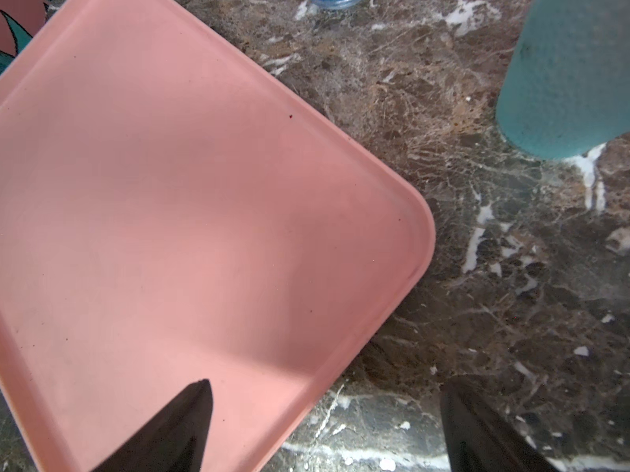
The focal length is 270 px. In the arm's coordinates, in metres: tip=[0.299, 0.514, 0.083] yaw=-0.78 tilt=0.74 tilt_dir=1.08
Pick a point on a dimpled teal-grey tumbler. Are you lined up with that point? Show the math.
Dimpled teal-grey tumbler: at (607, 64)
Where the gripper would land if lowered straight down: (346, 366)
Offset right in the picture ≈ 0.105 m
Offset up in the picture ≈ 0.105 m
Picture right, in the arm's axes = (cos(yaw), sin(yaw)) = (cos(-0.78), sin(-0.78)) = (0.711, -0.703)
Picture up, in the arm's axes = (-sin(yaw), cos(yaw)) = (0.703, 0.711)
Move = offset right * picture right + offset up * picture up = 0.105 * (0.711, -0.703) + 0.105 * (0.703, 0.711) = (0.148, 0.001) m
New position = tip + move = (0.299, 0.514) + (0.148, 0.001) = (0.447, 0.515) m
Distance to move = sqrt(0.148^2 + 0.001^2) = 0.148 m
Lined up (within 0.02 m)? 0.148 >= 0.02, so no
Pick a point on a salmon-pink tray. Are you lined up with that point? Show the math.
Salmon-pink tray: at (182, 236)
Where the gripper would land if lowered straight down: (346, 366)
Offset right in the picture ≈ -0.116 m
Offset up in the picture ≈ 0.077 m
Picture right, in the arm's axes = (cos(yaw), sin(yaw)) = (cos(-0.78), sin(-0.78)) = (0.711, -0.703)
Picture up, in the arm's axes = (-sin(yaw), cos(yaw)) = (0.703, 0.711)
Move = offset right * picture right + offset up * picture up = -0.116 * (0.711, -0.703) + 0.077 * (0.703, 0.711) = (-0.028, 0.136) m
New position = tip + move = (0.299, 0.514) + (-0.028, 0.136) = (0.271, 0.650) m
Distance to move = sqrt((-0.028)^2 + 0.136^2) = 0.139 m
Lined up (within 0.02 m)? 0.139 >= 0.02, so no
